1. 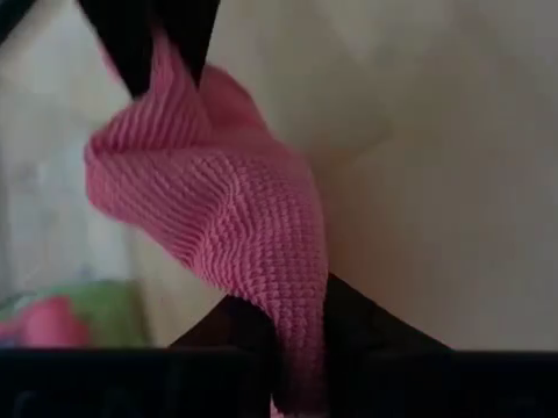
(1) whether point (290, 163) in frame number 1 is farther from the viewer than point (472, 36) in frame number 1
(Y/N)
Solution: N
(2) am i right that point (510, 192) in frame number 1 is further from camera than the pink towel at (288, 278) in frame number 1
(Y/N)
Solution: Y
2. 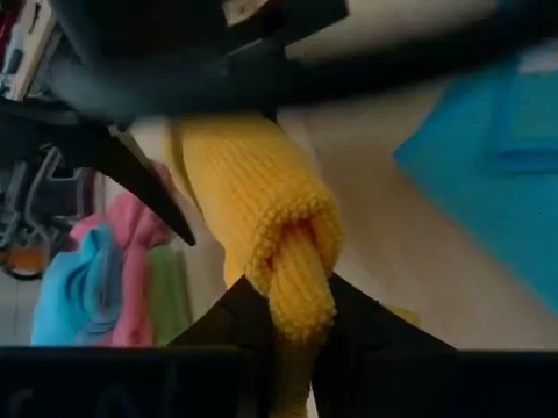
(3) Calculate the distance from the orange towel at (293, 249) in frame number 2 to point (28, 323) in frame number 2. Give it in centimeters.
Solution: 414.5
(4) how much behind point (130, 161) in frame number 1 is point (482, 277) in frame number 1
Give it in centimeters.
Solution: 6.9
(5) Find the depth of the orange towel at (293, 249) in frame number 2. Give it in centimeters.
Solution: 8.3
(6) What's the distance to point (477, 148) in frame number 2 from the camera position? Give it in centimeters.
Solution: 18.2
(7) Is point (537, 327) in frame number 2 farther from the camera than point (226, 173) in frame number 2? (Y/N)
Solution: Y
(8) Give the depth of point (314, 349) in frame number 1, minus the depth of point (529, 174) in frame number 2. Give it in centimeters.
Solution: -8.9
